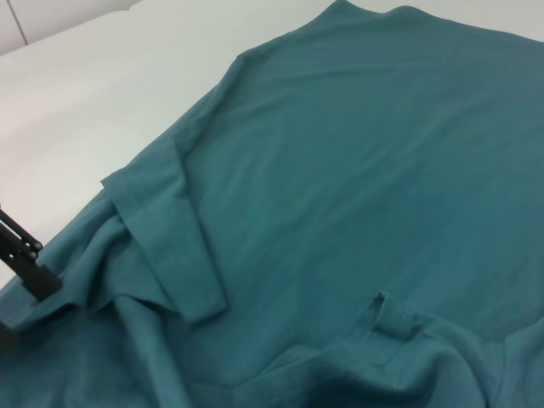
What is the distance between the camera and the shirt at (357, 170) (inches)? Approx. 18.3in.
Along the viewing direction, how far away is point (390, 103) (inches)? Approx. 21.5in.
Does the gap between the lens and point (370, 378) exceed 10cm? Yes.
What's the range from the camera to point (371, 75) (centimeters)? Approx. 59.7cm.
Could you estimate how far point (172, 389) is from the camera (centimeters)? Approx. 30.3cm.
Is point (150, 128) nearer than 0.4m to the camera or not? No.
